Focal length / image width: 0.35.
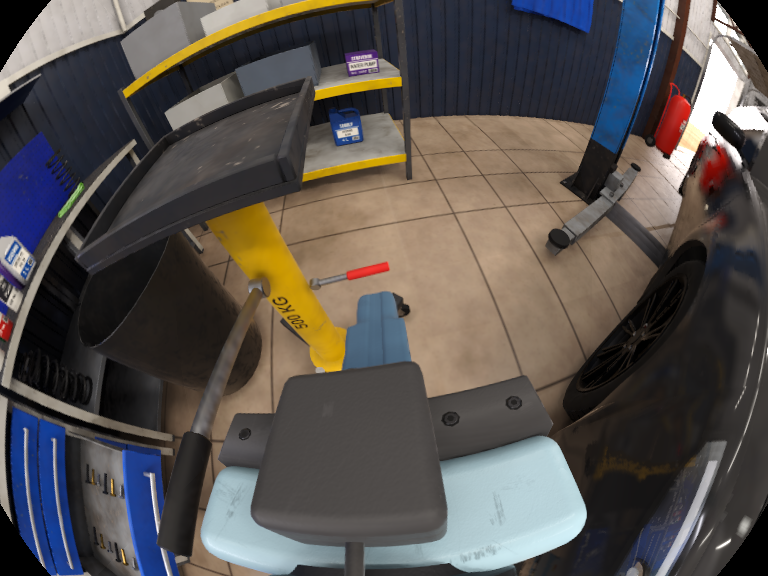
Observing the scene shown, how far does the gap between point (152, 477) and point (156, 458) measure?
7.8 cm

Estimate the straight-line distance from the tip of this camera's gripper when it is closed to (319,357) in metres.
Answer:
0.62

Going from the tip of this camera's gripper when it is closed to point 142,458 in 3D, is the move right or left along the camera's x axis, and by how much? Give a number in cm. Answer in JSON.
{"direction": "left", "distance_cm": 57.8}

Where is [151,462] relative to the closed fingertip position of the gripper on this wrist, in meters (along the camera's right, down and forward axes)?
(-0.574, 0.418, 0.213)

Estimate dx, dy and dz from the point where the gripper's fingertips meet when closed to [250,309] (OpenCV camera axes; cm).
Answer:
(-16.0, 1.2, 13.8)

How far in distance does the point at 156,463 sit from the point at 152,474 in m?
0.07

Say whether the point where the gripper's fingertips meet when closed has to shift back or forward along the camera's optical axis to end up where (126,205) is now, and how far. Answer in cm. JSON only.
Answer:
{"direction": "forward", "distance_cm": 4.0}

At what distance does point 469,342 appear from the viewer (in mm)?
1007

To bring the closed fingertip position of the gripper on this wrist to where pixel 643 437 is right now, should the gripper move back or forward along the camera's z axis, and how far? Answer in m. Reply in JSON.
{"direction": "forward", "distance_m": 0.085}

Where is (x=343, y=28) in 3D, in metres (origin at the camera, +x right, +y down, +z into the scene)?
(-0.316, -2.022, 1.344)

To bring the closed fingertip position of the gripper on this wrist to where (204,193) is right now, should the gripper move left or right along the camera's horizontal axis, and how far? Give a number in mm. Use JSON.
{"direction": "left", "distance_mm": 116}

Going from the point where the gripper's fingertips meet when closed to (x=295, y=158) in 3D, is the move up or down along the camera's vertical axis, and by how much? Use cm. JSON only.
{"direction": "up", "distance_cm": 9.9}

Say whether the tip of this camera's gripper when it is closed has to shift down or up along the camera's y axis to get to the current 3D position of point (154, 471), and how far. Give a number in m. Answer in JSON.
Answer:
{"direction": "down", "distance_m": 0.442}

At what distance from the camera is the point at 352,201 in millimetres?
1527

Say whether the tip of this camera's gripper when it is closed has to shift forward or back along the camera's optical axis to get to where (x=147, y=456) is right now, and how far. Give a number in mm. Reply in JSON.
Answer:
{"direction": "forward", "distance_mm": 210}

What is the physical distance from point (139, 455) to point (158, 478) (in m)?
0.08

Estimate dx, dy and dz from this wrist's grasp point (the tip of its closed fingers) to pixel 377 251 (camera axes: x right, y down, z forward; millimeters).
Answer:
(-29, -194, 1139)

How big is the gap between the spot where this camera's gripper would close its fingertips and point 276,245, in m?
0.25

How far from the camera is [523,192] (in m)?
1.47

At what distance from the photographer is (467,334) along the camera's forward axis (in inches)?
40.38
